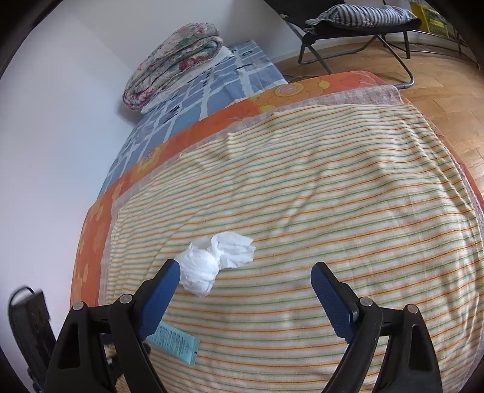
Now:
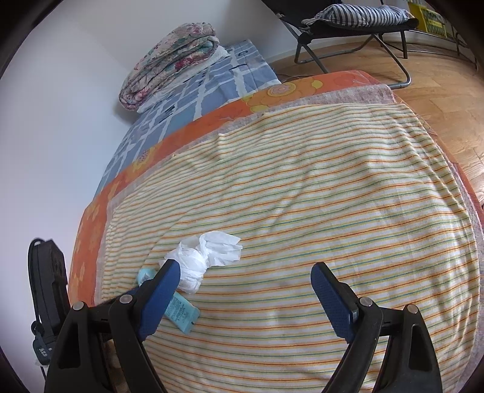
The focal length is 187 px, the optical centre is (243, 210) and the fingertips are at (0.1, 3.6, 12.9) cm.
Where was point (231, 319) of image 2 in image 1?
[244, 322]
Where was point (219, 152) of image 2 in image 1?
[229, 151]
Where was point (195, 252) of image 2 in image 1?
[207, 253]
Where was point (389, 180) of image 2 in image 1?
[400, 180]
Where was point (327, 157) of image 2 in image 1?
[339, 157]
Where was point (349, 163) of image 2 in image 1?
[360, 164]
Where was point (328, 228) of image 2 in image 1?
[342, 229]
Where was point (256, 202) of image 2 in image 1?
[268, 203]
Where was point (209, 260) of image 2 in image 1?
[221, 262]
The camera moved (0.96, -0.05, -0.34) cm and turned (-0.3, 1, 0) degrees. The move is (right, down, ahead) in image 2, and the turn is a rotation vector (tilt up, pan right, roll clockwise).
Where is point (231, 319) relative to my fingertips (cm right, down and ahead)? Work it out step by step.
In image 1: (244, 322)
Lens distortion: too large to triangulate
Depth ~ 15.4 cm
Right of the camera ~ -1.1 cm
Down from the camera ~ 10.3 cm
Offset = (right, down, depth) - fingertips = (-1.1, 10.3, 15.4) - (0.1, 3.6, 12.9) = (-1.2, 6.7, 2.5) cm
Between the fingers? no
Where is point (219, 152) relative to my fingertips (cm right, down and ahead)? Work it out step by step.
In image 1: (229, 151)
Lens distortion: small
With the camera's turn undone = (229, 151) rotated by (0.3, -1, 0) degrees = (226, 150)
Parallax in x = 226 - 219 = 7 px, too small to triangulate
Depth ~ 26.7 cm
Right of the camera ~ -3.6 cm
Down from the camera ~ -8.7 cm
Offset = (right, down, depth) - fingertips = (-3.6, -8.7, 26.7) - (0.1, 3.6, 12.9) = (-3.7, -12.3, 13.8) cm
Between the fingers? no
